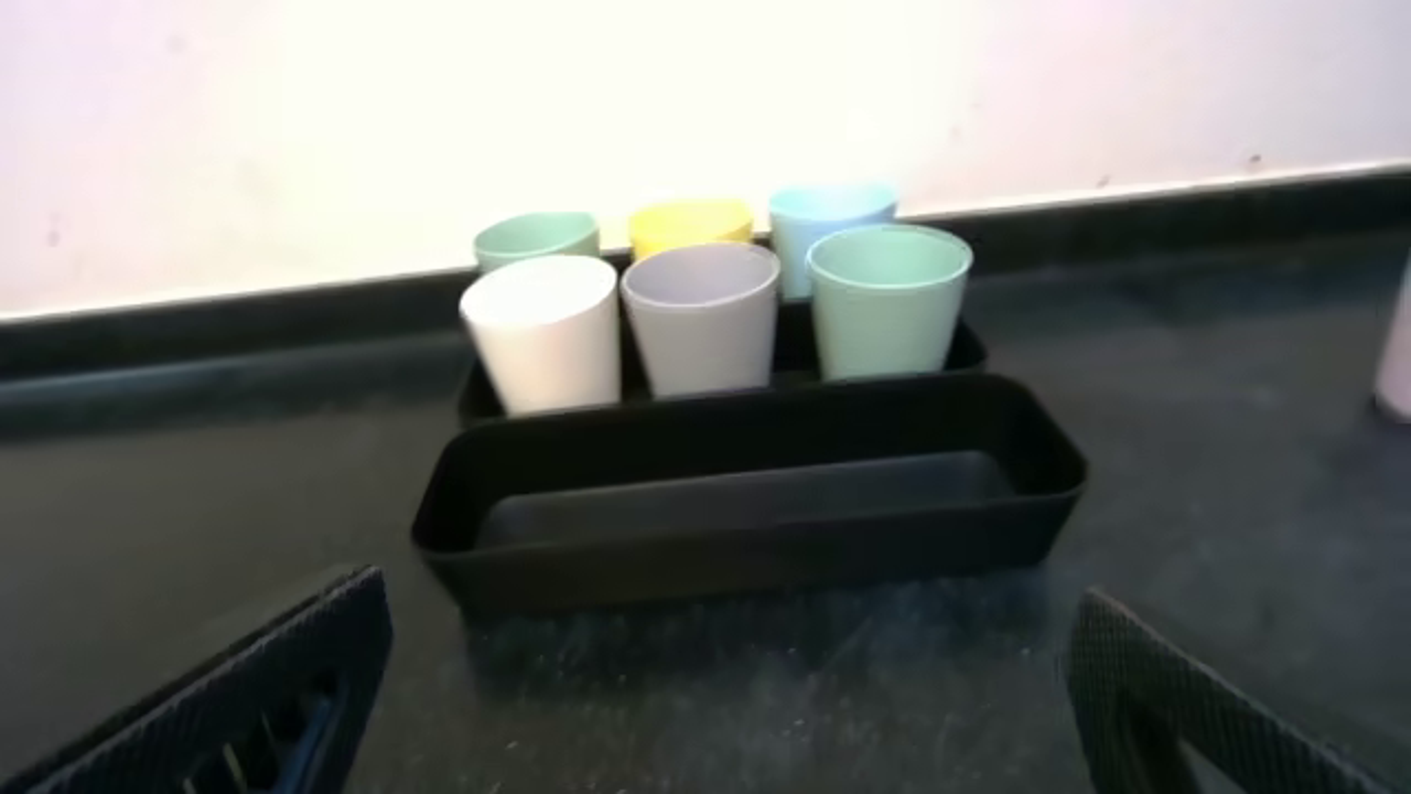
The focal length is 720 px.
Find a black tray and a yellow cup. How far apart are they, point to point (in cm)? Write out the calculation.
Black tray: pixel (905, 477), depth ≈ 32.8 cm
Yellow cup: pixel (688, 217), depth ≈ 42.1 cm
Offset in the image plane ≈ 17.4 cm
Depth offset = 42.1 - 32.8 = 9.3 cm
Distance = sqrt(offset in the image plane^2 + depth offset^2) = sqrt(17.4^2 + 9.3^2) = 19.7 cm
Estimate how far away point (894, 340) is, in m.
0.32
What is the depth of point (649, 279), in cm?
35.7
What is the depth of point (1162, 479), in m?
0.31
